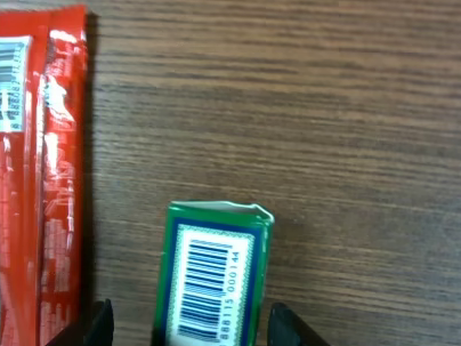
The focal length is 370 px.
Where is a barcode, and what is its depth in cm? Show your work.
Location: (6, 48)
Edge pixels: (9, 38), (9, 130)
Size in pixels = 130 - 38 = 92 px
Actual size: about 3.1 cm
Distance from the camera = focal length * actual size / size in pixels = 370 * 3.1 / 92 = 12.5 cm
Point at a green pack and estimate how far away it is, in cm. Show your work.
Location: (217, 231)
Edge pixels: (157, 291), (259, 304)
Size in pixels = sqrt((259 - 157)^2 + (304 - 291)^2) = 103 px
Actual size: about 2.4 cm
Distance from the camera = focal length * actual size / size in pixels = 370 * 2.4 / 103 = 8.6 cm
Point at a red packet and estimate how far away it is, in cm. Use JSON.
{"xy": [37, 40], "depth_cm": 12.0}
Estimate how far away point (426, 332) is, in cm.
11.4
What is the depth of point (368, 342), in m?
0.116
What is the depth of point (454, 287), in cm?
11.3
